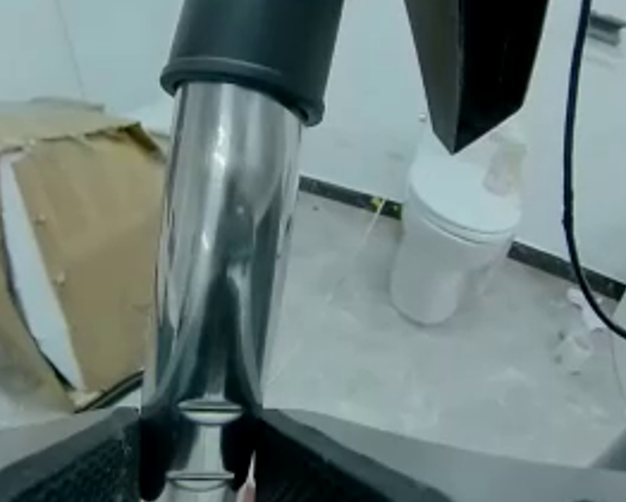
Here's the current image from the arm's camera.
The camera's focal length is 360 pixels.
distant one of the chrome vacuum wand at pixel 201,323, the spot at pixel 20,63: the spot at pixel 20,63
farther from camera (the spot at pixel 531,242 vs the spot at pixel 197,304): the spot at pixel 531,242
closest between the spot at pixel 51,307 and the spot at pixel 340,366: the spot at pixel 51,307
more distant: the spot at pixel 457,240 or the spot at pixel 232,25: the spot at pixel 457,240
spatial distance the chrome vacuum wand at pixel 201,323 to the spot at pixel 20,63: 1806 mm
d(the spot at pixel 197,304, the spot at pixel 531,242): 1990 mm
